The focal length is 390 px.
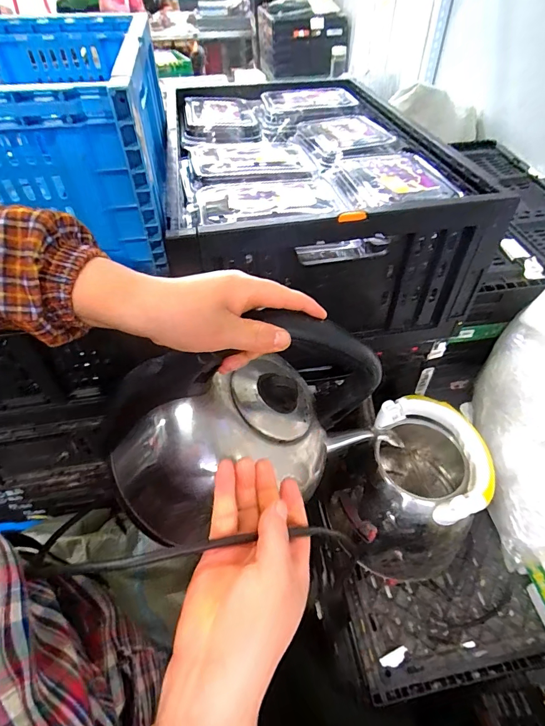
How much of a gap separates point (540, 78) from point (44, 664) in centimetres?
130.1

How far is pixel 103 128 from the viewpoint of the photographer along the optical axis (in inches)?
13.20

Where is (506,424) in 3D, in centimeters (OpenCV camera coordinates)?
(35.3, 9.3, 58.2)

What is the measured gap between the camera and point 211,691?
0.204 meters

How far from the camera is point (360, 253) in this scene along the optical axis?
0.460 meters

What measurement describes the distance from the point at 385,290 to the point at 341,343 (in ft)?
0.668

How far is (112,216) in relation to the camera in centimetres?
39.6

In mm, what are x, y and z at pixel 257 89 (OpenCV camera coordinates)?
(-30, -539, 763)

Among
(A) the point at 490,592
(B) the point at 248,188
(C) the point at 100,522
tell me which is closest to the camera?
(B) the point at 248,188

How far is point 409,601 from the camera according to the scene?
60.3 centimetres

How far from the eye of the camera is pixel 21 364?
1.796 ft

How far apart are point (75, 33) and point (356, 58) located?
1499 mm

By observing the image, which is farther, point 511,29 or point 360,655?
point 511,29

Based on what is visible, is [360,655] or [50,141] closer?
[50,141]

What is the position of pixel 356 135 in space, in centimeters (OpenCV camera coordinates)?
(13.8, -37.2, 63.3)

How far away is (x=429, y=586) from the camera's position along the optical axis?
2.012ft

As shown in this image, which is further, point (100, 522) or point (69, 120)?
point (100, 522)

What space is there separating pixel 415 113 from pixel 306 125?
39.7 centimetres

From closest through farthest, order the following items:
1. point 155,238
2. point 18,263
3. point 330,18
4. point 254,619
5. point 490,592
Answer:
point 254,619 < point 18,263 < point 155,238 < point 490,592 < point 330,18

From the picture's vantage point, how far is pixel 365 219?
41.6 centimetres

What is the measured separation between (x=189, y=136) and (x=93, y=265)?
0.512 metres

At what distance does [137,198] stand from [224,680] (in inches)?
15.49

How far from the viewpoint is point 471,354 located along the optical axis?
0.737 m
